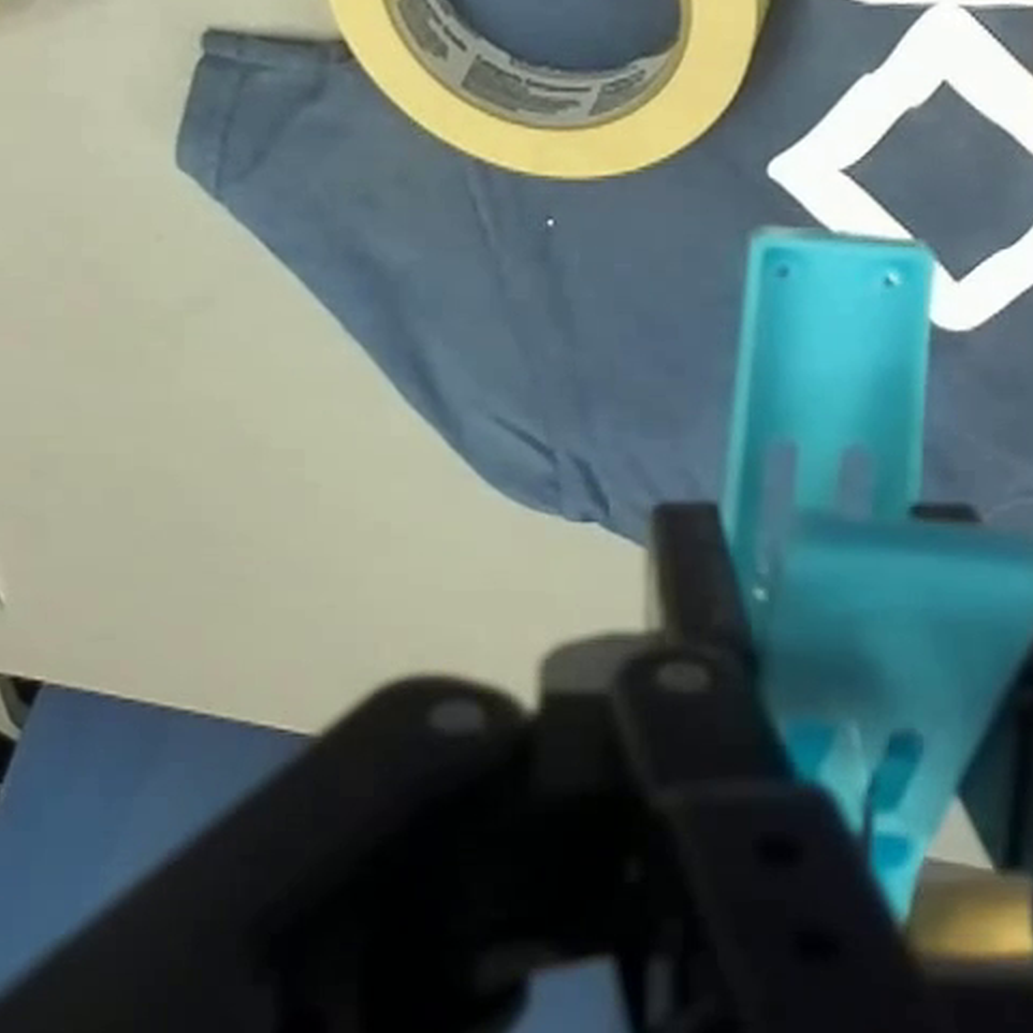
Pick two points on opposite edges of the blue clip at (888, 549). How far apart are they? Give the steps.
Physical size ≈ 6.0 cm
Endpoints: (819, 235), (946, 807)
Apparent size = √((946 - 819)² + (807 - 235)²) = 586 px
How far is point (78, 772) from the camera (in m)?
1.032
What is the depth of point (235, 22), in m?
0.474
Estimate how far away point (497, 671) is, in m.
0.707
